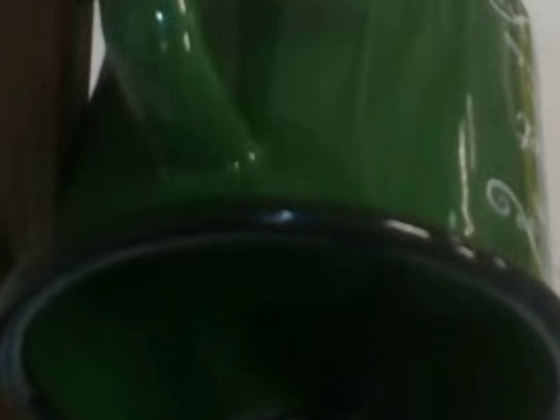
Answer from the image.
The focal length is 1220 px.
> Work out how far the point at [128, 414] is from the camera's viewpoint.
approx. 8.1 in
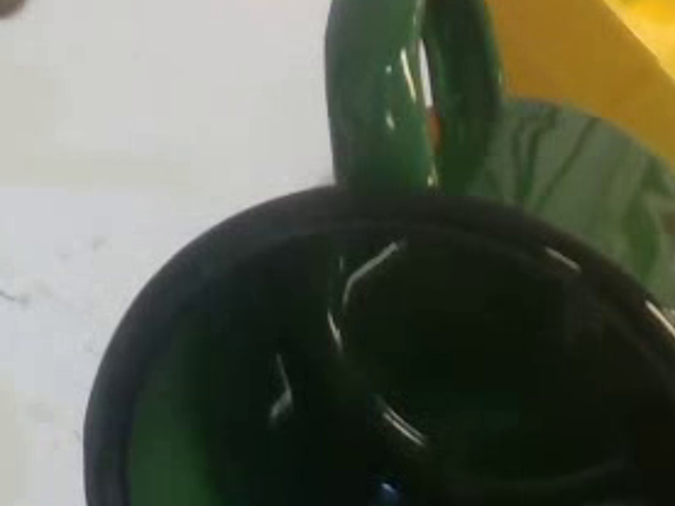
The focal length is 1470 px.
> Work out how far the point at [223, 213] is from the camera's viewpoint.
approx. 22.6 in
